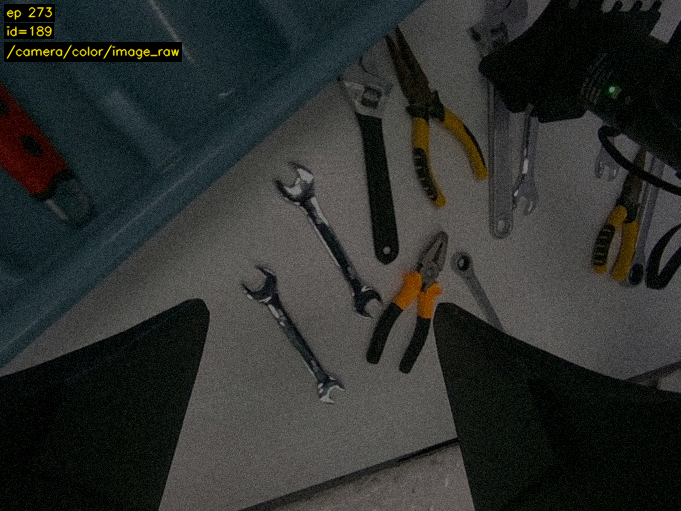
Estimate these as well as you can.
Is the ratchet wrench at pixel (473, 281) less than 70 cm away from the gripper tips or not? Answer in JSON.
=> {"value": true}
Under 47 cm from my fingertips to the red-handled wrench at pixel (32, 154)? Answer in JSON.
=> {"value": true}
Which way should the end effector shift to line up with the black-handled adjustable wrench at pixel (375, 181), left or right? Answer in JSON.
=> {"value": "right"}
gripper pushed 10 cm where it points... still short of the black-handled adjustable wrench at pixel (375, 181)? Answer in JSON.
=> {"value": true}
